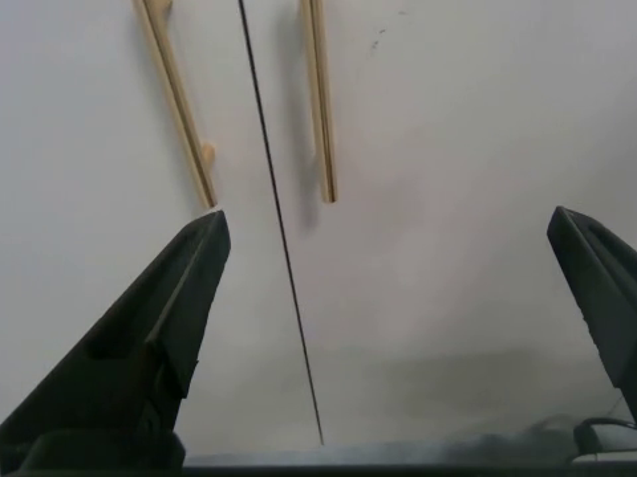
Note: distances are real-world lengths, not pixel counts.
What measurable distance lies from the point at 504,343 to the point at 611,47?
0.315 m

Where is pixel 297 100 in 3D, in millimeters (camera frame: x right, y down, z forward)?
(-11, -82, 260)

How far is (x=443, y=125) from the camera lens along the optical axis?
10.74 inches

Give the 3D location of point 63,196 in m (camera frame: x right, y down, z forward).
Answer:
(-0.167, -0.027, 0.300)

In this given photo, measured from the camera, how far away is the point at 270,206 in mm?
313

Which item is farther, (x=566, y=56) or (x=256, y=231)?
(x=256, y=231)

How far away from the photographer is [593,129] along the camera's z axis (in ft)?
0.908

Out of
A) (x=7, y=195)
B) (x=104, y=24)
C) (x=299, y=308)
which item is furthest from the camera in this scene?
(x=299, y=308)

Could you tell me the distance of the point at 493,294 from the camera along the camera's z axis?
15.49 inches

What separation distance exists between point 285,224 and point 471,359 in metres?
0.285

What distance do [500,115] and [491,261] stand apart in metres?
0.140

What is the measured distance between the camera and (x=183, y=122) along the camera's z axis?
0.806 feet

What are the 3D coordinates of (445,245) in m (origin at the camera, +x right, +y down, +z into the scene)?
(0.104, 0.006, 0.346)

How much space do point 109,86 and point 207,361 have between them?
281mm

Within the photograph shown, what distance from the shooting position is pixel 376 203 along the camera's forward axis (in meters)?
0.315

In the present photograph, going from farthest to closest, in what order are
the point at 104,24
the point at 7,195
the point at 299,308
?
the point at 299,308 → the point at 7,195 → the point at 104,24

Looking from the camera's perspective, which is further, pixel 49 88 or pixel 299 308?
pixel 299 308

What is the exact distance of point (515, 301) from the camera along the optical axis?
40.2 centimetres

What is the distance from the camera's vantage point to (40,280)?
1.151ft

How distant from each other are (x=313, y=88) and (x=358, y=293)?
198mm

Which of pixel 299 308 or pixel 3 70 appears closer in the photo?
pixel 3 70

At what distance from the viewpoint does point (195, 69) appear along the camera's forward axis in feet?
0.807

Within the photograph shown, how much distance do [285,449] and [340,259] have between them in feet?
1.264
